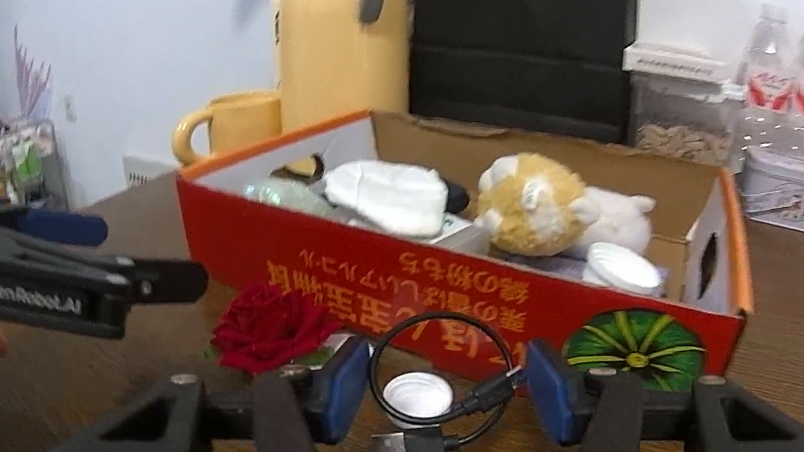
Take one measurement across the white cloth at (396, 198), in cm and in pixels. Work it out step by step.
Physical size: about 7.4 cm
Endpoints: (324, 188), (446, 206)
Size in pixels = sqrt((446 - 324)^2 + (206 - 188)^2) = 123 px
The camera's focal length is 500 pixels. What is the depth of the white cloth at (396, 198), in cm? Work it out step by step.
Depth = focal length * physical size / size in pixels = 500 * 7.4 / 123 = 30.1 cm
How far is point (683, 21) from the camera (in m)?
0.524
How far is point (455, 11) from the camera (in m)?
0.541
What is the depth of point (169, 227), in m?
0.389
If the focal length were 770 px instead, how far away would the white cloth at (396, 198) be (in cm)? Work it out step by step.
Depth = focal length * physical size / size in pixels = 770 * 7.4 / 123 = 46.3 cm
